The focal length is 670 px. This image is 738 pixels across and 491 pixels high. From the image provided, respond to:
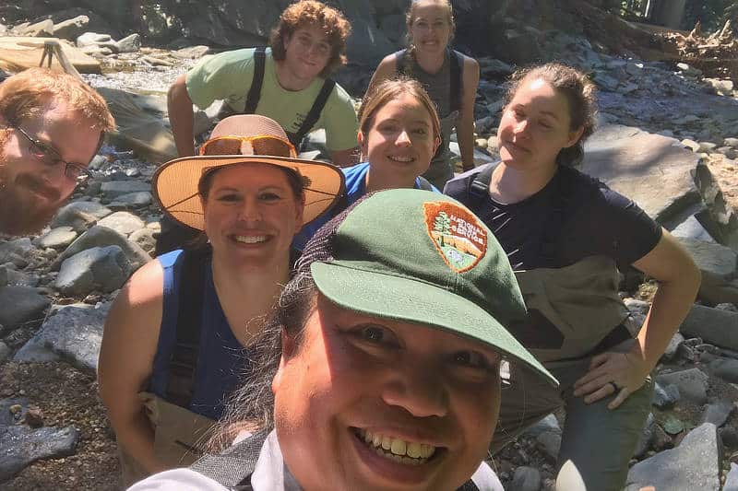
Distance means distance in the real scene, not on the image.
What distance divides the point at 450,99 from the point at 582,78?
69.1 inches

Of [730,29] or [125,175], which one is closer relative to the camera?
[125,175]

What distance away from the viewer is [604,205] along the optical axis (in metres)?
2.45

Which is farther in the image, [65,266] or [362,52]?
[362,52]

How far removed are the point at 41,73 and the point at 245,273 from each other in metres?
1.22

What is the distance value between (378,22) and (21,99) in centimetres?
1315

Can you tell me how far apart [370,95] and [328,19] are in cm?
99

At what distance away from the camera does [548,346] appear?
2578mm

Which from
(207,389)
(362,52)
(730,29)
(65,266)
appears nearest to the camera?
(207,389)

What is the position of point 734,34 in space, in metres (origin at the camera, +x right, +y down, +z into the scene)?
(10.15, -5.86, 18.62)

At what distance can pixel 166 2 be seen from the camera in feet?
47.2

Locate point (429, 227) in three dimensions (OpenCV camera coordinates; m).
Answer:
(0.10, -0.03, 1.13)

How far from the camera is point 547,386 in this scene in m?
2.62

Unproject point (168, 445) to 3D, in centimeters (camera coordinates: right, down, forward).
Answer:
(-62, 62, 207)

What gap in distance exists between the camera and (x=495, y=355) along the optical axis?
116 cm

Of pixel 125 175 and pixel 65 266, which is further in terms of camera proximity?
pixel 125 175

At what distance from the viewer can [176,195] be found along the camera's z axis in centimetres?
232

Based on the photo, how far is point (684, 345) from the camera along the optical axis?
444 cm

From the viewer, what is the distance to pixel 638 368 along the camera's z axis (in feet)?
8.42

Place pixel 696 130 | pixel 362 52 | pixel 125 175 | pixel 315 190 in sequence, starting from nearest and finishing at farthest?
1. pixel 315 190
2. pixel 125 175
3. pixel 696 130
4. pixel 362 52

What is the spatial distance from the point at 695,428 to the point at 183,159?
2.81 m

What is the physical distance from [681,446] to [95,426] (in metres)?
2.85

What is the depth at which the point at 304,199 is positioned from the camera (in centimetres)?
236
